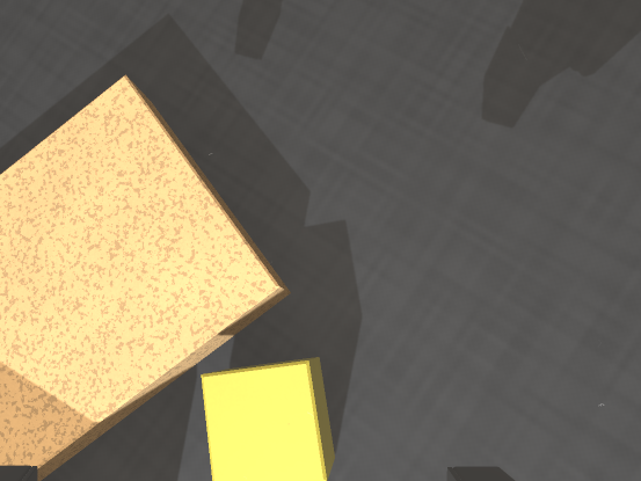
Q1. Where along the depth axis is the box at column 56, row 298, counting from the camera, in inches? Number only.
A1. 6.8

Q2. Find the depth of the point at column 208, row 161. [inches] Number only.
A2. 8.0

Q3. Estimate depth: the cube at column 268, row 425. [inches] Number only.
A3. 6.0

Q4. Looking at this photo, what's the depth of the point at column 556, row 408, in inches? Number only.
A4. 7.0

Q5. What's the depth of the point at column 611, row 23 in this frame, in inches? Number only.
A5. 7.8

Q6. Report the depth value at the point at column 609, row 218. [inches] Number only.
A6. 7.4

